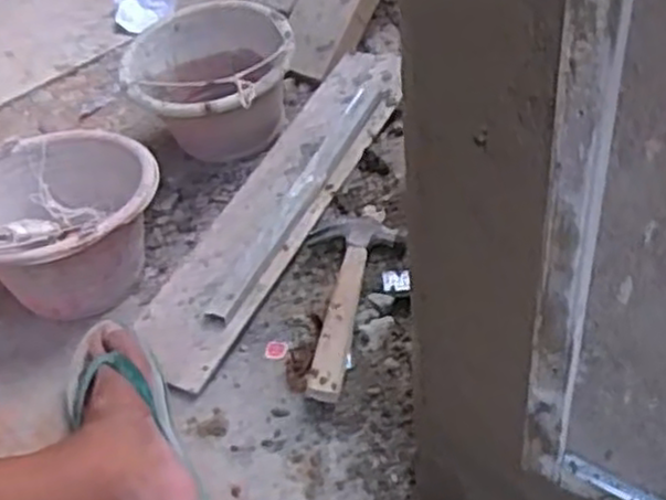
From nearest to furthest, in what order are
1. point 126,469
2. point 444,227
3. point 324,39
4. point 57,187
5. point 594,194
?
1. point 594,194
2. point 444,227
3. point 126,469
4. point 57,187
5. point 324,39

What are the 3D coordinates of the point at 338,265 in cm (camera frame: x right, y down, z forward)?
(0.7, 1.9, 99.1)

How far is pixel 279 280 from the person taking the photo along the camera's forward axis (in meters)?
0.999

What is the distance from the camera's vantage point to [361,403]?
2.839ft

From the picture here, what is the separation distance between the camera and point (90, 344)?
91.1 cm

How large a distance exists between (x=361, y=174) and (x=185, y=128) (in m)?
0.340

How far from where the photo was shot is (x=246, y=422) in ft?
2.901

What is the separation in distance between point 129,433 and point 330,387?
0.701 feet

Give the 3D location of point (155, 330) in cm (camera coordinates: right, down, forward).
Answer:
(-21.5, 9.8, 97.4)

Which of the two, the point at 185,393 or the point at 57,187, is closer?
the point at 185,393

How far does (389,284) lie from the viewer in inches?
37.44

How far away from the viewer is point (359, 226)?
3.295 ft

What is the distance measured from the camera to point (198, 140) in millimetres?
1250

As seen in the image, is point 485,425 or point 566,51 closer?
point 566,51

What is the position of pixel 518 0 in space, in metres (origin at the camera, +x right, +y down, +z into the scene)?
(0.099, -0.133, 0.418)

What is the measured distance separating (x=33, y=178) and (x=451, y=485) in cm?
68.4

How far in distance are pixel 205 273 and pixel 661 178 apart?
0.680 meters

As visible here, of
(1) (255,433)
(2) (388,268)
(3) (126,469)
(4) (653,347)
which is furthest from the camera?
(2) (388,268)

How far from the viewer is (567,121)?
438 mm

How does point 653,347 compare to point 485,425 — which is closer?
point 653,347

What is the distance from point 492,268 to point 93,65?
3.666 feet

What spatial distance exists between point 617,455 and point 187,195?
0.744 meters

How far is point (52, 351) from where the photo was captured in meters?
0.991
